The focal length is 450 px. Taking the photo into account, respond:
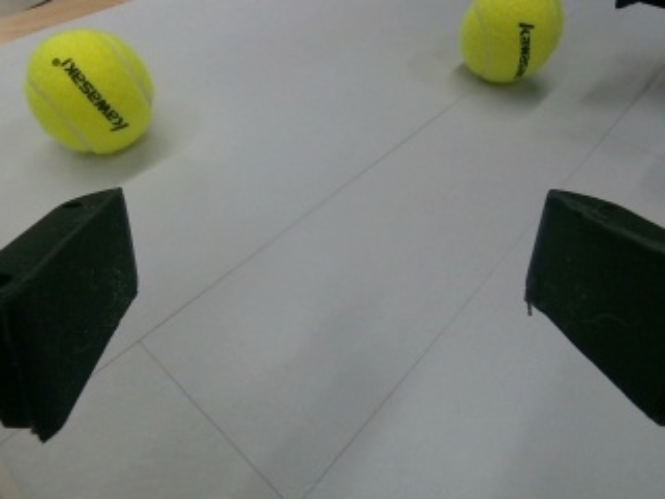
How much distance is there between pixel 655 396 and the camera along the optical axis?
0.072 metres

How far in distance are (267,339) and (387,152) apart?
14.8cm

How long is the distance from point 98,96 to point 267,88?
0.417 feet

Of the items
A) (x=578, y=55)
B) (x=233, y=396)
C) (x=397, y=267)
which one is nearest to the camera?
(x=233, y=396)

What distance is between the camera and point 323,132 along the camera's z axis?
29.1 cm

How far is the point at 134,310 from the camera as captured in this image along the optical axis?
0.639 ft

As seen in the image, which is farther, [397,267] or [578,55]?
[578,55]

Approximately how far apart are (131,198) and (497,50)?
255mm

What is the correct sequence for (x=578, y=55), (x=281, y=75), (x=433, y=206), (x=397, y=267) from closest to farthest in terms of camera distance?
1. (x=397, y=267)
2. (x=433, y=206)
3. (x=281, y=75)
4. (x=578, y=55)

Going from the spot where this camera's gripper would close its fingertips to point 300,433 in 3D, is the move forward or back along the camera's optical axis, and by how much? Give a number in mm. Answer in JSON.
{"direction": "forward", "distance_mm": 61}

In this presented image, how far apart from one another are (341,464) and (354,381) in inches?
1.28

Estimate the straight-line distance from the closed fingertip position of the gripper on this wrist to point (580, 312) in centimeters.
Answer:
5.5

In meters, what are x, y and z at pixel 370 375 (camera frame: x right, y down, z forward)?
(0.015, 0.052, 0.187)

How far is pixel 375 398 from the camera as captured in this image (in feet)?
0.593

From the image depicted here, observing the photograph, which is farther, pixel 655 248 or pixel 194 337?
pixel 194 337

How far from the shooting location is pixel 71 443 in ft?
0.516

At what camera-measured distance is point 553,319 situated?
0.092m

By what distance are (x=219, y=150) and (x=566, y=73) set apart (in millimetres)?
282

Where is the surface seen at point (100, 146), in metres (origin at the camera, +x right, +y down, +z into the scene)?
(-0.129, -0.057, 0.243)

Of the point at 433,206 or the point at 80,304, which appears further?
the point at 433,206

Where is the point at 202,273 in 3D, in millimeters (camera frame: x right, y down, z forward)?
(-62, 11, 211)

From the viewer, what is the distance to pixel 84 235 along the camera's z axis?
7.6cm

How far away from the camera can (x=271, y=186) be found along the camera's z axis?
10.02 inches

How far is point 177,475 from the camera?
155 mm

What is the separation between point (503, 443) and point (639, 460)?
0.165 feet

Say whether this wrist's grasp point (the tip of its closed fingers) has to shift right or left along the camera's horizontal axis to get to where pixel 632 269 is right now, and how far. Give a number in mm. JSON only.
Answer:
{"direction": "right", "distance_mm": 50}

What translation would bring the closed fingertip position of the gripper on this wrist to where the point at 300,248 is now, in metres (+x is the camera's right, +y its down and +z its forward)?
(-0.014, 0.004, 0.119)
